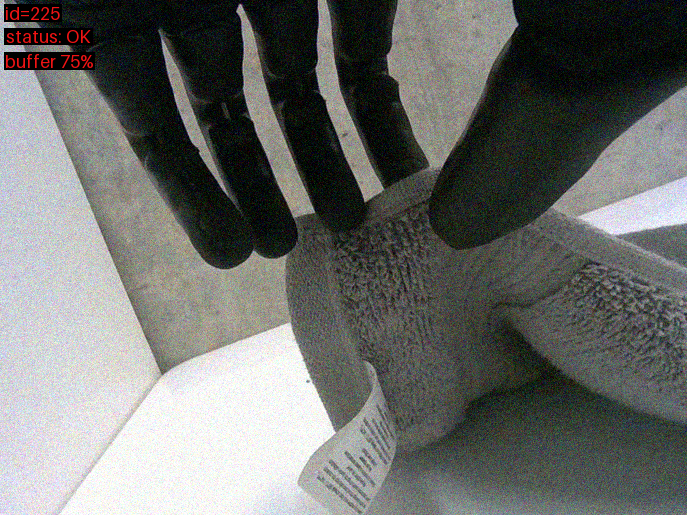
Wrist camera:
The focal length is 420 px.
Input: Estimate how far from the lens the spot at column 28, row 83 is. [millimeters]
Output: about 587 millimetres
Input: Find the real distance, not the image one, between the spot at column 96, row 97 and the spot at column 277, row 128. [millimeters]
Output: about 274 millimetres
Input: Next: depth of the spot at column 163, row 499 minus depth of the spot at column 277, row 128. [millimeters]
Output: about -339 millimetres
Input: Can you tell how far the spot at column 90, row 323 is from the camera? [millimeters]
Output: about 518 millimetres
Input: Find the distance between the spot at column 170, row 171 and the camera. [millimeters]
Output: about 116 millimetres
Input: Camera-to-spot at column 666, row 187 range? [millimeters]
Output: about 757 millimetres
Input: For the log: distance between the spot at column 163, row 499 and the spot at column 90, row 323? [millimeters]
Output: about 281 millimetres
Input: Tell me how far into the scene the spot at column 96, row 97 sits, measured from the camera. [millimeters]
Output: about 630 millimetres
